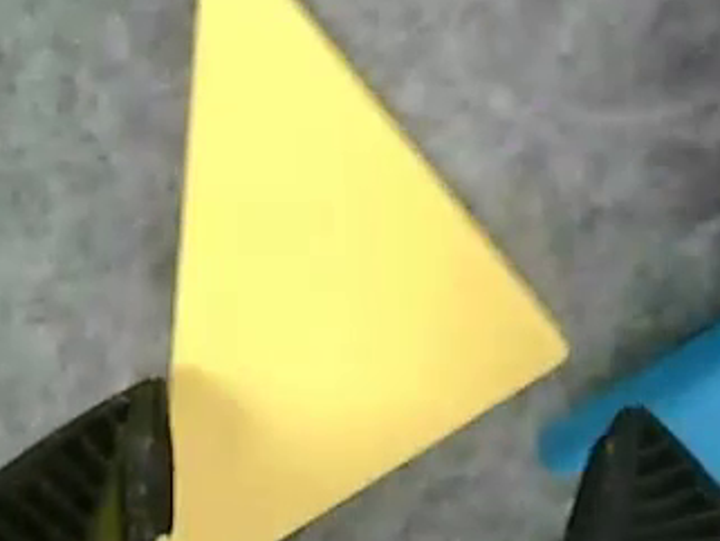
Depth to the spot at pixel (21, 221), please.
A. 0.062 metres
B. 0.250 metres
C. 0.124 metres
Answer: C.
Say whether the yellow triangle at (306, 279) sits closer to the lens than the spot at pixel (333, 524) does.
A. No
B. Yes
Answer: B.
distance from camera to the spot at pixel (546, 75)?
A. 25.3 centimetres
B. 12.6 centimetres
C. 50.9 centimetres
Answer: B.
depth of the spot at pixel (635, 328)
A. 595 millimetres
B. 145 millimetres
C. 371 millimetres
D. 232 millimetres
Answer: B.
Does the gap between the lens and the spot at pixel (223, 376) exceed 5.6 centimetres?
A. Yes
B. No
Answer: A.
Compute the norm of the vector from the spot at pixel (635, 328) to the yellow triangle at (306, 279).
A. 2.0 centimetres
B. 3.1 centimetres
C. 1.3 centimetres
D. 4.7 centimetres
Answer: D.
